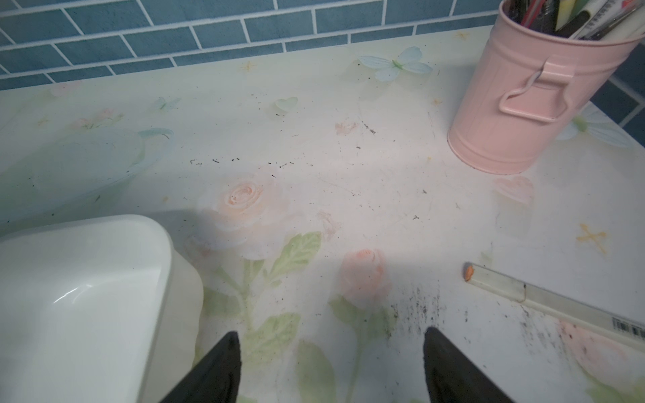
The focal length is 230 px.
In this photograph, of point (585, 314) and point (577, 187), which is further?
point (577, 187)

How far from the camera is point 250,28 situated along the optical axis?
412 millimetres

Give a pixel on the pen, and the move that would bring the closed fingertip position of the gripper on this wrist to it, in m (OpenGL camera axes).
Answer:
(544, 301), offset (0.162, -0.013, -0.073)

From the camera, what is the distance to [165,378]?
12.6cm

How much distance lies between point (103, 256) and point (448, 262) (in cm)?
29.1

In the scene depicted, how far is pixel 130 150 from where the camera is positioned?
307 millimetres

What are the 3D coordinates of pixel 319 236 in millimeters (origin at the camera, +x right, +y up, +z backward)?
(-5, -25, -218)

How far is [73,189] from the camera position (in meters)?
0.276

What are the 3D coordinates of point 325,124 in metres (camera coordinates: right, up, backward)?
(0.000, 0.106, -0.305)

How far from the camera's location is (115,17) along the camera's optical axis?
385 mm

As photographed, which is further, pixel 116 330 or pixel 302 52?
pixel 302 52

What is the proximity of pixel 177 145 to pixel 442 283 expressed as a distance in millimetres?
347

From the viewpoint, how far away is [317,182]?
0.831 feet

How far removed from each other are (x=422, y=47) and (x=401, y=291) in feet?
1.317

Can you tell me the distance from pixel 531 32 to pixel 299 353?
26.9 cm

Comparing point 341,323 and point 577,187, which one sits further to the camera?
point 577,187

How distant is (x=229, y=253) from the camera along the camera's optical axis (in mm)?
216

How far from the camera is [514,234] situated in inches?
8.09
